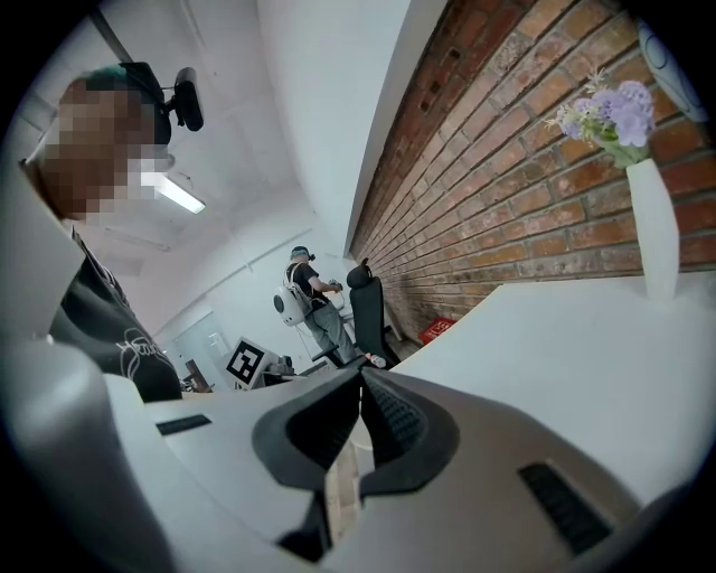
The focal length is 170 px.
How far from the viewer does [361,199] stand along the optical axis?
1.027m

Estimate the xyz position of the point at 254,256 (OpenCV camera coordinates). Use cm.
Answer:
(-177.9, -48.1, 258.4)

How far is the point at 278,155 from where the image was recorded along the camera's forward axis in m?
2.014

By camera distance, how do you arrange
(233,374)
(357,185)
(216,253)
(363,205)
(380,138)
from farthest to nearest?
(216,253), (363,205), (357,185), (380,138), (233,374)

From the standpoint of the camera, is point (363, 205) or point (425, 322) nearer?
point (363, 205)

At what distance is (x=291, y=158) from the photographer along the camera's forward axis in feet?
6.980

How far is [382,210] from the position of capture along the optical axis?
1.034m

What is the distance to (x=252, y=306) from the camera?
8.485 ft

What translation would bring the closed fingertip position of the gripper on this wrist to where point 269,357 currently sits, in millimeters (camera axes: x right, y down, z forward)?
(-124, 52, 111)

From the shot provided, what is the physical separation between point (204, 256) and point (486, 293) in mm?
3816

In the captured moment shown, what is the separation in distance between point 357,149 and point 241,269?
2815 millimetres

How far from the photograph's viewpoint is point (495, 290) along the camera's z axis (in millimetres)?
475

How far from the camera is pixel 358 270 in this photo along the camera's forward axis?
1203mm

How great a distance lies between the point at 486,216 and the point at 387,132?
474 millimetres

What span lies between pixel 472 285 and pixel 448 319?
1.161ft

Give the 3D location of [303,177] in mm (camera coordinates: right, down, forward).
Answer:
(-785, -1523, 2090)

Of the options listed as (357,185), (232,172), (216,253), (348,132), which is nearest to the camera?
(348,132)

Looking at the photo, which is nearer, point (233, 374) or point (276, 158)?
point (233, 374)

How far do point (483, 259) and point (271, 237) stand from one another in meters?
2.958

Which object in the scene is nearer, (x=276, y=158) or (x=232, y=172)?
(x=232, y=172)

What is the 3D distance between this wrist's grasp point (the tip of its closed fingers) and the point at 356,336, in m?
1.311

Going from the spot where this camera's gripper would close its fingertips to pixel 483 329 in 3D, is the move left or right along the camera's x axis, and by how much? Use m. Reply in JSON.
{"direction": "right", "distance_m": 0.315}

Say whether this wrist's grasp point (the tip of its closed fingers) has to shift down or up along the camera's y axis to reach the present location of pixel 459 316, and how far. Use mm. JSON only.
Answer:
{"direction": "down", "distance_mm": 113}

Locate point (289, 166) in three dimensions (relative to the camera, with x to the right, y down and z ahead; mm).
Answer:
(-1160, -1969, 2342)

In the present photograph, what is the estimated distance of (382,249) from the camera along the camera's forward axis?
1382mm

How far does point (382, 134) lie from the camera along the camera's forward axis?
1.687ft

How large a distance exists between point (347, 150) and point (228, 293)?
2977 millimetres
